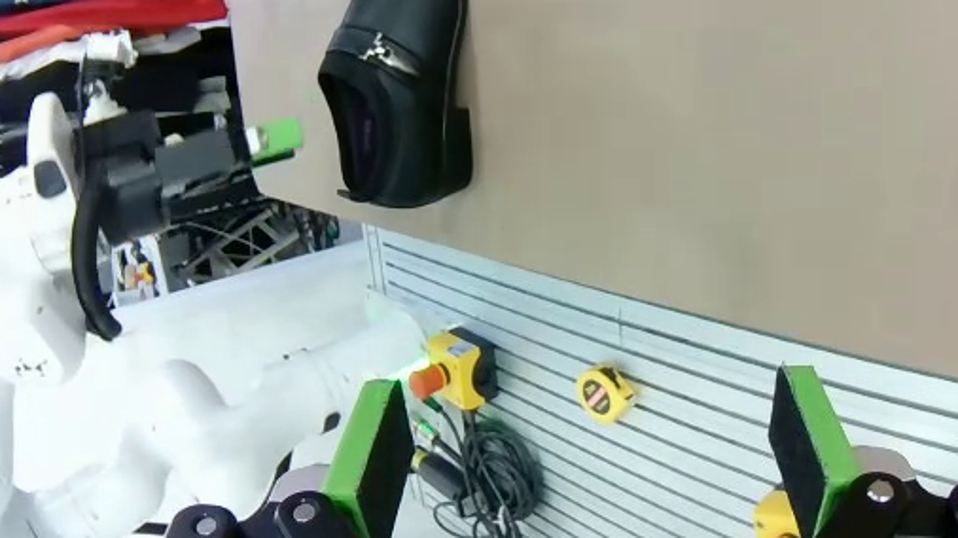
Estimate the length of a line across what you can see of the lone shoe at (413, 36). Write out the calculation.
Physical size ≈ 10.4 cm
Opposite edges: (330, 40), (463, 35)
Size in pixels = √((463 - 330)² + (40 - 35)²) = 133 px
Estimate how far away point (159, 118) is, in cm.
158.9
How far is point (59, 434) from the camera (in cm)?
125.2
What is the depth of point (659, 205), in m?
0.429
